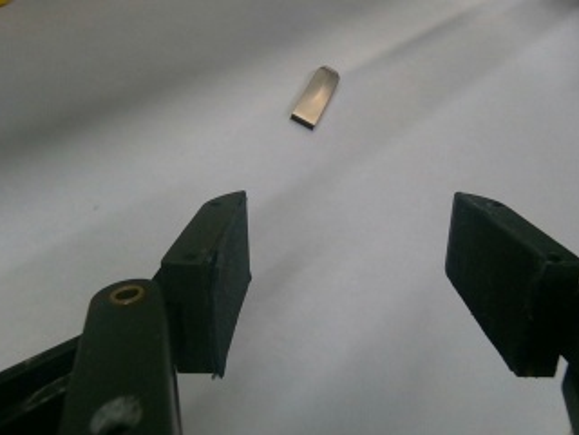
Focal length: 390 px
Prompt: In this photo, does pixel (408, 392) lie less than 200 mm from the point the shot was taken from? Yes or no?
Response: yes

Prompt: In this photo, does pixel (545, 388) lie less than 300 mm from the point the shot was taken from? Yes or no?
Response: yes

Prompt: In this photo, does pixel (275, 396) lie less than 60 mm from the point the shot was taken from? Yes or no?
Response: no

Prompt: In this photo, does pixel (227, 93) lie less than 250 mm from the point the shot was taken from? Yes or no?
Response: yes

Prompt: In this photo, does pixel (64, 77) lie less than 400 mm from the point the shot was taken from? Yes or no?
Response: yes

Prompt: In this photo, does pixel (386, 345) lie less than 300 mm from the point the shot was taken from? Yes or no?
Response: yes

